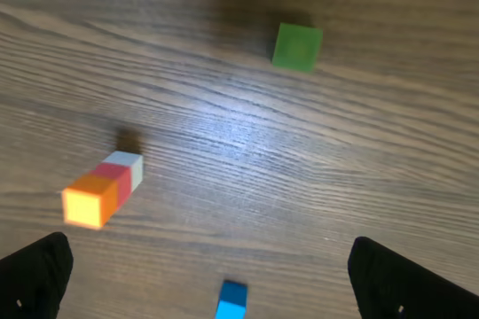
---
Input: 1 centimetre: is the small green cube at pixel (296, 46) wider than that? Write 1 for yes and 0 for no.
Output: 1
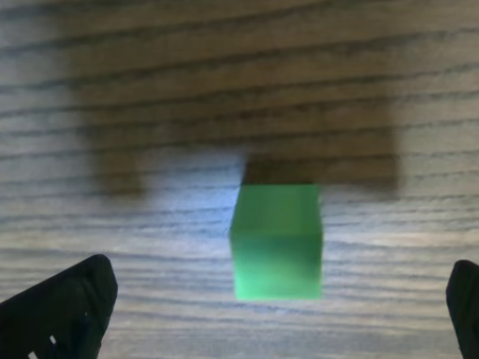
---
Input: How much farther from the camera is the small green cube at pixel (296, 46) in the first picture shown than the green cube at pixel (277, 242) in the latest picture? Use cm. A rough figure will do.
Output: 9
